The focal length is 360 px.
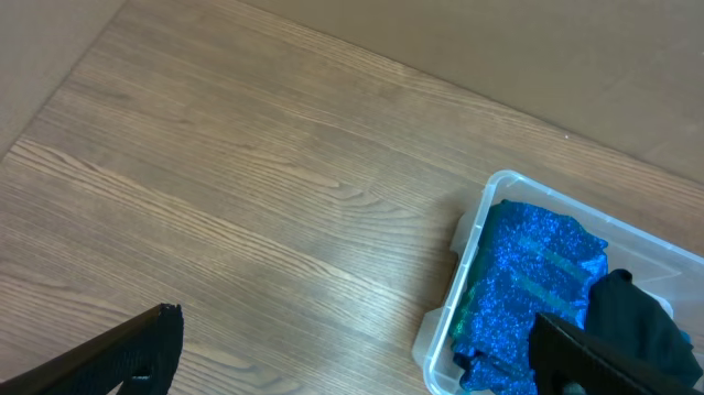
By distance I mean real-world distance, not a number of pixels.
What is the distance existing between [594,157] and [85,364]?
74.0 centimetres

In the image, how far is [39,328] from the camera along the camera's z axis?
0.469 metres

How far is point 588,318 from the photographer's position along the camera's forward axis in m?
0.423

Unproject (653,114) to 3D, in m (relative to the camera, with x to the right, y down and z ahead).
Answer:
(0.458, -0.126, 0.535)

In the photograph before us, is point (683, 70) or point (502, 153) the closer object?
point (683, 70)

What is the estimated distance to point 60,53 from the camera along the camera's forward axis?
0.553m

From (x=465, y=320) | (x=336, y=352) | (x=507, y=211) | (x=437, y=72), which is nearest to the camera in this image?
(x=465, y=320)

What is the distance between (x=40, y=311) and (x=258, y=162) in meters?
0.351

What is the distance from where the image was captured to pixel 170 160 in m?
0.551

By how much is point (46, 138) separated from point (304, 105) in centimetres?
39.7

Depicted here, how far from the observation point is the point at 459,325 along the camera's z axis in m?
0.403

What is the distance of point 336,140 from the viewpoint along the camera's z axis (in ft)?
1.920

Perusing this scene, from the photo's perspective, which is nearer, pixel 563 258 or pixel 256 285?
pixel 563 258

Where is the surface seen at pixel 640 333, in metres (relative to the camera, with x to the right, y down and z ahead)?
(0.339, 0.161, 0.412)

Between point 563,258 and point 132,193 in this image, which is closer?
point 563,258

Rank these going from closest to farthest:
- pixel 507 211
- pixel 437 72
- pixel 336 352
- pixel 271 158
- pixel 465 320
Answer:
pixel 465 320
pixel 507 211
pixel 336 352
pixel 271 158
pixel 437 72

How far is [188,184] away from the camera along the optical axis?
1.779 feet

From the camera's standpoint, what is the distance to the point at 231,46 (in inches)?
24.45

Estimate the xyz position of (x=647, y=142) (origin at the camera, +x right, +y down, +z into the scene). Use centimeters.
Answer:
(49.2, -9.2, 58.7)

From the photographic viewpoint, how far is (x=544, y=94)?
580 mm

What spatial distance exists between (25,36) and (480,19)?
0.635 metres

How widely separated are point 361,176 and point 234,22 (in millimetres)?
365

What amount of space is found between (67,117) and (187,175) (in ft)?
0.707
